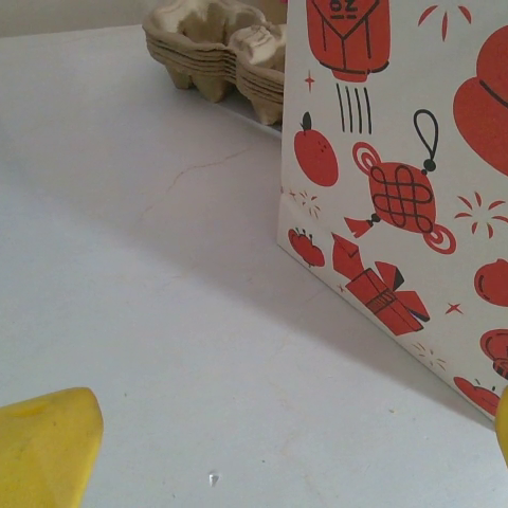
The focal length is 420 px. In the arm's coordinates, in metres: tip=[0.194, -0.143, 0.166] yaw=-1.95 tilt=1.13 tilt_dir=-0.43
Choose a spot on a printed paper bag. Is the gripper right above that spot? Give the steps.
Printed paper bag: pixel (455, 134)
Where the gripper would land: below the image
Offset right in the image ≈ 0.061 m
Offset up in the image ≈ 0.101 m
Image right, in the arm's axes = (cos(yaw), sin(yaw)) = (cos(-1.95), sin(-1.95)) = (-0.370, -0.929)
Image up, in the arm's axes = (-sin(yaw), cos(yaw)) = (0.929, -0.370)
Move = offset right × image right + offset up × image up = 0.061 × (-0.370, -0.929) + 0.101 × (0.929, -0.370) = (0.071, -0.094) m
Target = tip + move = (0.194, -0.143) + (0.071, -0.094) = (0.265, -0.237) m
Distance to move = √(0.071² + (-0.094)²) = 0.118 m
Lined up (within 0.02 m)? 0.118 ≥ 0.02, so no
